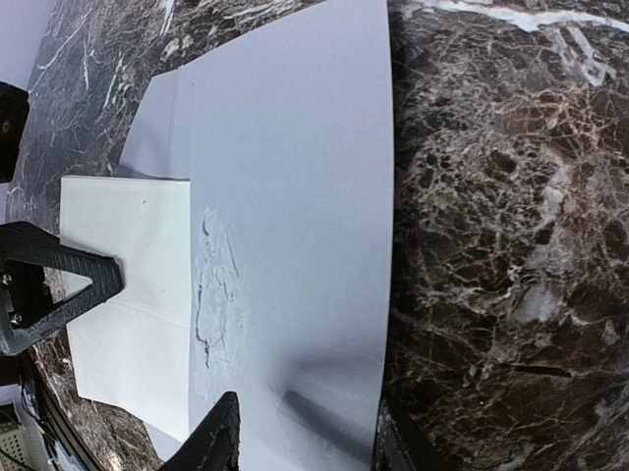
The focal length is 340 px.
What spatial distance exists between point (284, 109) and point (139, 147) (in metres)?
0.098

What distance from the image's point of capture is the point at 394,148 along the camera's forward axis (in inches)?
3.75

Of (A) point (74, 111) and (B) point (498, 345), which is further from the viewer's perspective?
(A) point (74, 111)

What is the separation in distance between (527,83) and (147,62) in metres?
0.194

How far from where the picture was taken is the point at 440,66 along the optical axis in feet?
0.287

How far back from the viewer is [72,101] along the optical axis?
24.0cm

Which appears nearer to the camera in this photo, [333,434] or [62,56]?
[333,434]

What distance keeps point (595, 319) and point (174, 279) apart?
0.507ft

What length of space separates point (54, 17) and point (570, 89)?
0.653 meters

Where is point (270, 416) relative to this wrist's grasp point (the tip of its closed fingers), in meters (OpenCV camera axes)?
(-0.013, 0.014, 0.017)

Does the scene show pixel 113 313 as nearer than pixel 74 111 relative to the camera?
Yes

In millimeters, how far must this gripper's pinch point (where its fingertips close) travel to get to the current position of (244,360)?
34

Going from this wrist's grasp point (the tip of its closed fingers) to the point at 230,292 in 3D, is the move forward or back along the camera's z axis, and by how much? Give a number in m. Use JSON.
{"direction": "forward", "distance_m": 0.029}

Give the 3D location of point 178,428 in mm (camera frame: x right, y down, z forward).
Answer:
(-65, 98, 145)

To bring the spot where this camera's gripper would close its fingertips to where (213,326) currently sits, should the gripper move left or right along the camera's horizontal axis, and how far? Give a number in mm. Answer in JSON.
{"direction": "left", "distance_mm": 37}

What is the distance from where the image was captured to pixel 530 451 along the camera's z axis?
0.070m

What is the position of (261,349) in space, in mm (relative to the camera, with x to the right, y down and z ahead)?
(-15, 40, 114)

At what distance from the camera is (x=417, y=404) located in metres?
0.090

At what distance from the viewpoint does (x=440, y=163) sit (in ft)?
0.290

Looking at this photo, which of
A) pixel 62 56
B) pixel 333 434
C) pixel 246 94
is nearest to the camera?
pixel 333 434

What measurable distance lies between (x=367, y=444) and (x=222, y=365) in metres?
0.063

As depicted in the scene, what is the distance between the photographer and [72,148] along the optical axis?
0.227m

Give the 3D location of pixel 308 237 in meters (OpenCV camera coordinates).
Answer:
(0.001, 0.000, 0.106)

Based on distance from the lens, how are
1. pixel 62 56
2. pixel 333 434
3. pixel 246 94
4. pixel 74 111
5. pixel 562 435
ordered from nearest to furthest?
pixel 562 435 → pixel 333 434 → pixel 246 94 → pixel 74 111 → pixel 62 56

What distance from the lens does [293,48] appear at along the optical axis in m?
0.112

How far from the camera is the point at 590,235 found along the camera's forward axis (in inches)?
2.61

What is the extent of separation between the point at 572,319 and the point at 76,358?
0.732ft
